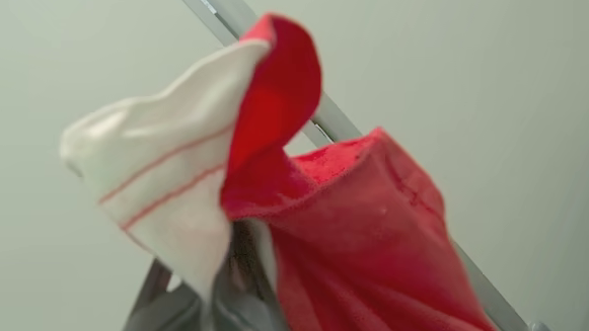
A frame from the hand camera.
Q: If I'm looking through this camera, how far away is the point at 430,147? In inches, please. Use a full sentence.
A: The point at 430,147 is at a depth of 32.5 inches.
Q: Depth-wise, the point at 530,117 or the point at 585,316: which comes first? Use a full sentence.
A: Between the point at 530,117 and the point at 585,316, the one that comes first in depth is the point at 585,316.
Q: Tell me the distance from the camera to the point at 123,37. In inches, please. Use a full sentence.
A: The z-distance from the camera to the point at 123,37 is 24.2 inches.
Q: For this image, determine the depth of the point at 49,259. In inches, please. Use a full sentence.
A: From the viewpoint of this photo, the point at 49,259 is 17.3 inches away.
